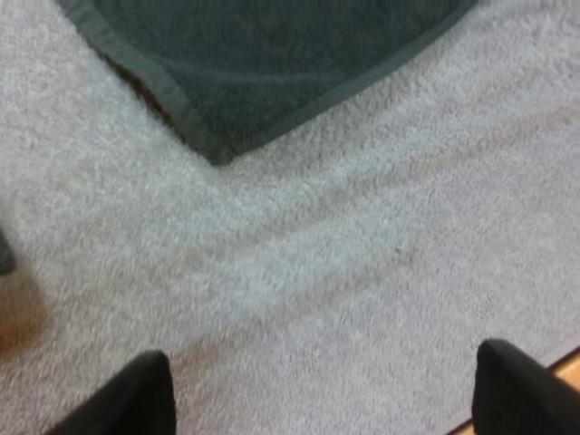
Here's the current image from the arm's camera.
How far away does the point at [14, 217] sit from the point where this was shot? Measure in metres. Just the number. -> 0.265
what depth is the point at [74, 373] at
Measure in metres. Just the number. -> 0.262
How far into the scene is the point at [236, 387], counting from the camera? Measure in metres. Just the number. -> 0.280
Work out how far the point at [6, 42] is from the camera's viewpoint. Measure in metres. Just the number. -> 0.275
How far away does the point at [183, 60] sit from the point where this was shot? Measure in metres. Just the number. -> 0.294
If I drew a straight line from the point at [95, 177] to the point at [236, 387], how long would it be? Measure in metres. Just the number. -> 0.127
